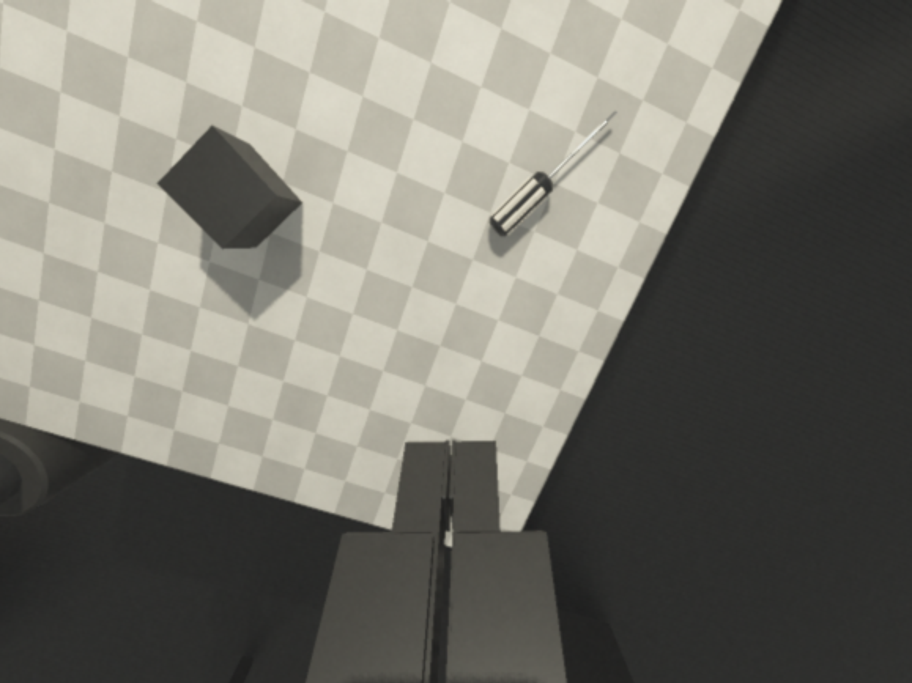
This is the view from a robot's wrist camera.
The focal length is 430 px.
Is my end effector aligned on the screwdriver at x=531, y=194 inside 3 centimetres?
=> No.
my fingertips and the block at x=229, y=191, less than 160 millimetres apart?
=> No.
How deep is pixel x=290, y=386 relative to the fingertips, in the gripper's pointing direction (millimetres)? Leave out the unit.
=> 200
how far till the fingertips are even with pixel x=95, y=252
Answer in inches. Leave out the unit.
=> 9.5
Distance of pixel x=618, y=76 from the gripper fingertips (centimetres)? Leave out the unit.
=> 34.6
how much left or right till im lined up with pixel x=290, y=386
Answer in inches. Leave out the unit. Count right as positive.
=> -6.4
